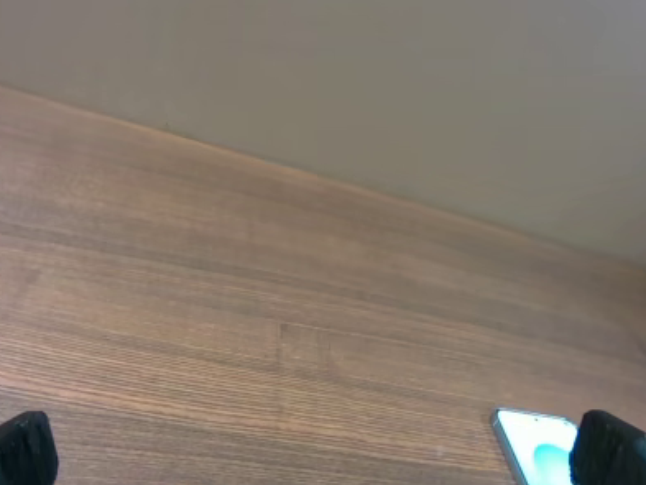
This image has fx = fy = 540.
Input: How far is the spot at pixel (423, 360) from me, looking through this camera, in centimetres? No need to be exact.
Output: 40 centimetres.
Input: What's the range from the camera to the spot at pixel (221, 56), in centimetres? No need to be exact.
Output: 55 centimetres.
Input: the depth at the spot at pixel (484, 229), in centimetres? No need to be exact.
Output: 67 centimetres.
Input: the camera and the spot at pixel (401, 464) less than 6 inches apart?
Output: No.
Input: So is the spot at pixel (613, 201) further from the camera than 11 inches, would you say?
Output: Yes.
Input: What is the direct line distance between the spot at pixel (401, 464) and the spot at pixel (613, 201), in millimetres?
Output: 539 millimetres.
